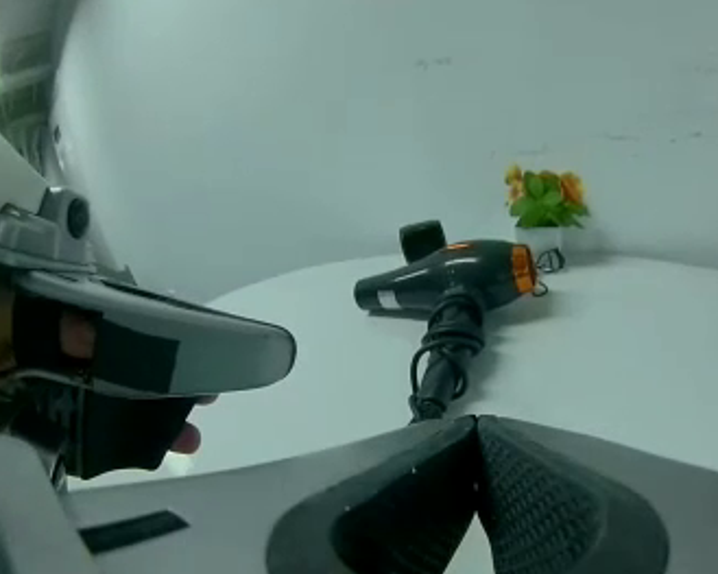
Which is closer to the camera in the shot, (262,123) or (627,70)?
(627,70)

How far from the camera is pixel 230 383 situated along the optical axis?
10.9cm

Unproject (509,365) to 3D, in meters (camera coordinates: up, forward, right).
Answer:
(-0.080, 0.294, 0.142)

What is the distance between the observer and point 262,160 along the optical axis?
31.05 inches

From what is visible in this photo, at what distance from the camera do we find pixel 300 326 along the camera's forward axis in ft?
1.650

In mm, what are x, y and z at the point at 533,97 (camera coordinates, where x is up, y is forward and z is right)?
(260, 356, 218)

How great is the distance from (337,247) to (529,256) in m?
0.504

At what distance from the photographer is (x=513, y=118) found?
15.32 inches

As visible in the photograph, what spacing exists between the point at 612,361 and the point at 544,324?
90mm

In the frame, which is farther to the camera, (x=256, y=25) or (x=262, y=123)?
(x=262, y=123)

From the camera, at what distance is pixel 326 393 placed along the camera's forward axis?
1.193 feet

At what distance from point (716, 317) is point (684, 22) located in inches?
14.11

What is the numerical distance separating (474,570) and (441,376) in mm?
151

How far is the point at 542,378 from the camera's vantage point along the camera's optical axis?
0.867 ft

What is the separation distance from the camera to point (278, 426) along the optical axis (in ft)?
1.138

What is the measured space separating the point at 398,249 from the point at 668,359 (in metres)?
0.501

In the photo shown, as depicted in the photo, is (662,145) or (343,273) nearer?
(662,145)

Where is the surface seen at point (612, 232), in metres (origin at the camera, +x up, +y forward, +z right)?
(0.077, 0.366, 0.350)

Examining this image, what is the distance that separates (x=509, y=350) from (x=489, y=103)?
34.5cm

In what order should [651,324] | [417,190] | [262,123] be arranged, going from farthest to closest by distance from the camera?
[262,123] > [417,190] > [651,324]

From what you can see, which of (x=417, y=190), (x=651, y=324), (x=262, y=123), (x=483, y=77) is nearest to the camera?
(x=651, y=324)

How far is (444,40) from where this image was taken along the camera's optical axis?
39.6 centimetres

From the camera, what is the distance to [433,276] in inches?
14.51
